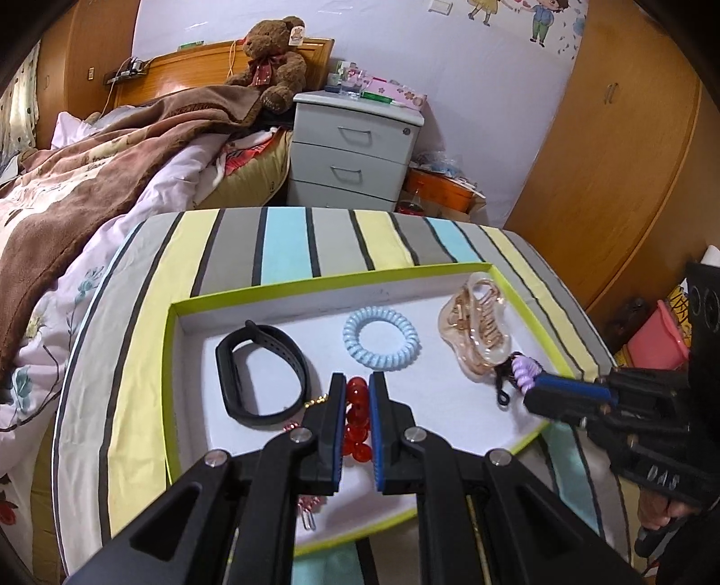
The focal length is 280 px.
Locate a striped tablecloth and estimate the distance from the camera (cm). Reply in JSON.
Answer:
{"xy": [288, 243], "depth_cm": 26.1}

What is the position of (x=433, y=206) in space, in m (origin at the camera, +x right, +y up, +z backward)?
(0.316, 0.425, -1.056)

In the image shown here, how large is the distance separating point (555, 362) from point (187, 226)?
1.263ft

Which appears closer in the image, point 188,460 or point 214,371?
point 188,460

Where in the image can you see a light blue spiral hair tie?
(381, 344)

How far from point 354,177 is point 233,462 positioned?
2.963ft

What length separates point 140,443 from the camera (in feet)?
0.374

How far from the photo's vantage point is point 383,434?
80 millimetres

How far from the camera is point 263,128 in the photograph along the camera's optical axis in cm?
76.7

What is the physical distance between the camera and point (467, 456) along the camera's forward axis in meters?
0.072

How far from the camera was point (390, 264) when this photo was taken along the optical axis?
26.9 centimetres

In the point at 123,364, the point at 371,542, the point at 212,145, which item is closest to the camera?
the point at 371,542

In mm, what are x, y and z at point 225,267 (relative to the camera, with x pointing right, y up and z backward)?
(-115, 37, -222)

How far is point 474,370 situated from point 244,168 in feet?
2.455

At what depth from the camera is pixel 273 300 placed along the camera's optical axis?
0.181 m

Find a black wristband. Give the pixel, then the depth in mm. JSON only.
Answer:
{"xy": [261, 369], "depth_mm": 167}

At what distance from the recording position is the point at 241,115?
68.2 cm

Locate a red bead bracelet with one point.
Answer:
(357, 421)

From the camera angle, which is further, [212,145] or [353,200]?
[353,200]

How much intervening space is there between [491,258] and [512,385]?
190 millimetres

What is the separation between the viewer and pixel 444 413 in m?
0.171

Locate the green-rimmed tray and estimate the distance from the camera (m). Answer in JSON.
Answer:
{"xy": [315, 281], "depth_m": 0.186}
